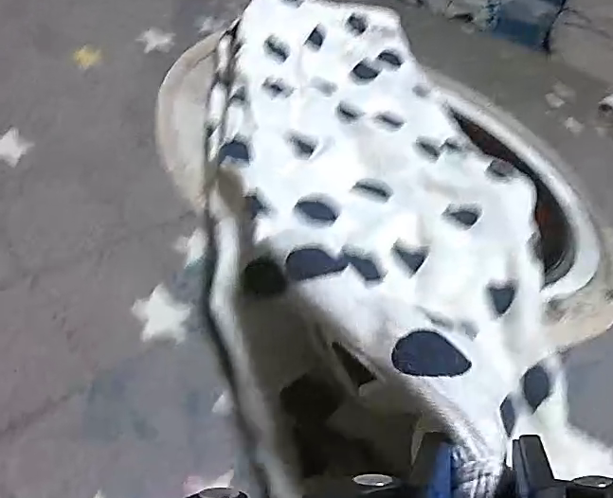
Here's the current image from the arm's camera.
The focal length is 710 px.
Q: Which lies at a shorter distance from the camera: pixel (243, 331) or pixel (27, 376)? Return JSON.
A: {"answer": "pixel (27, 376)"}
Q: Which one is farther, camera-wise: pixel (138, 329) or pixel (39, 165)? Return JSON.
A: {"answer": "pixel (39, 165)"}
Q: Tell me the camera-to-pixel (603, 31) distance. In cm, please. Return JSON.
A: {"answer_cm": 205.8}
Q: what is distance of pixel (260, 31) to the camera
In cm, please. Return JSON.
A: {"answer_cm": 45.7}
